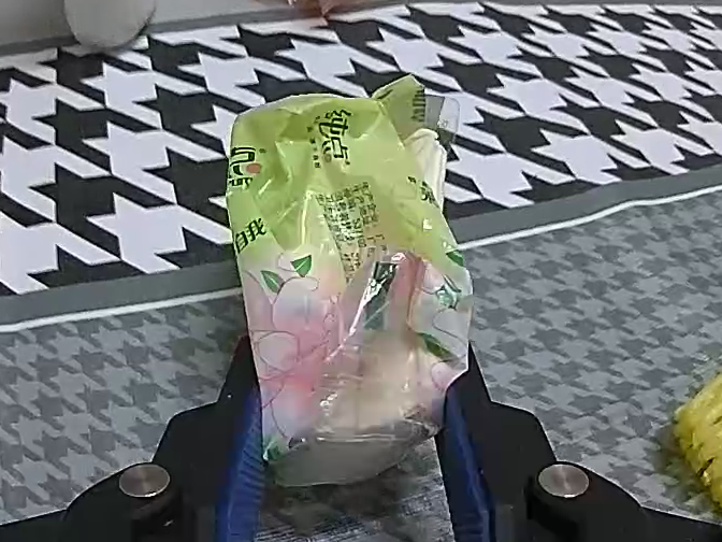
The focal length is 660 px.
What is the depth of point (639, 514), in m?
0.070
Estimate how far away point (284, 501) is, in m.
0.129
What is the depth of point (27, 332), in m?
0.150
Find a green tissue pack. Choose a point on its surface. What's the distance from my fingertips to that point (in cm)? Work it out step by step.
Where the fingertips would meet: at (349, 355), depth: about 13.1 cm
Green tissue pack: at (346, 264), depth: about 11.3 cm
Forward = object depth - fingertip depth = 11.3 - 13.1 = -1.8 cm
Right of the fingertips: about -0.1 cm
Down from the fingertips: about -2.1 cm
Distance = sqrt(forward^2 + right^2 + down^2) = sqrt((-1.8)^2 + (-0.1)^2 + (-2.1)^2) = 2.8 cm
